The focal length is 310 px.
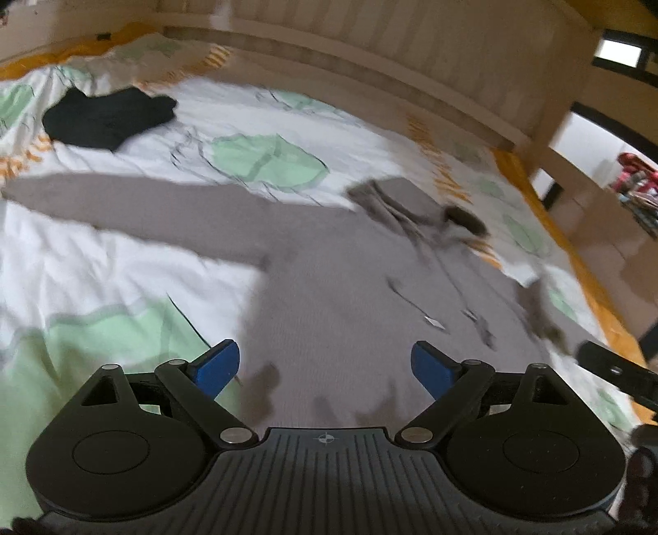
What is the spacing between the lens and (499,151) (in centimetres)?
110.5

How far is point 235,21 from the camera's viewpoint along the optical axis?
90.7 centimetres

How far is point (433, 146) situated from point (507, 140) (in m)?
0.532

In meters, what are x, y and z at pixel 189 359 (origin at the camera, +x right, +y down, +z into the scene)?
(-0.108, 0.068, 0.221)

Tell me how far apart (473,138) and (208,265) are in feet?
4.241

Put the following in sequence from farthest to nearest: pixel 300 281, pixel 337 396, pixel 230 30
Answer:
1. pixel 230 30
2. pixel 300 281
3. pixel 337 396

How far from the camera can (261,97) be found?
2.613 feet

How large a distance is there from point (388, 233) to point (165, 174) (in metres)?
0.354

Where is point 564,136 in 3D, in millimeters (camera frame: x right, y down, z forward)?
(1142, -656, 996)

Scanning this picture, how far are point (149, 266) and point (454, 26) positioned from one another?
1.390 m

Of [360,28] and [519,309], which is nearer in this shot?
[519,309]

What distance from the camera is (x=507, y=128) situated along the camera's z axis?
109.1 centimetres

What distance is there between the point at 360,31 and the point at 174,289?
1.253 m

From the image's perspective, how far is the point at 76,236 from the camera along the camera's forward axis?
0.258 m

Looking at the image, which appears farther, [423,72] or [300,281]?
[423,72]

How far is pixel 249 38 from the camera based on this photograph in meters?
0.979

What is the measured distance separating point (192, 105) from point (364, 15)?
851 millimetres

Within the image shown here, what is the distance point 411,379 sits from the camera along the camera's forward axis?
280mm

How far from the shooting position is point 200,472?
1.85 inches

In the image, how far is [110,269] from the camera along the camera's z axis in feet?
0.815

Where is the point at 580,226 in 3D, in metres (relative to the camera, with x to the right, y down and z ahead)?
(0.914, -0.169, 0.790)

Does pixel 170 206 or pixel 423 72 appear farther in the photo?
pixel 423 72

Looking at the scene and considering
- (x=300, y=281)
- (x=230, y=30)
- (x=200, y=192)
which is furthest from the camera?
(x=230, y=30)
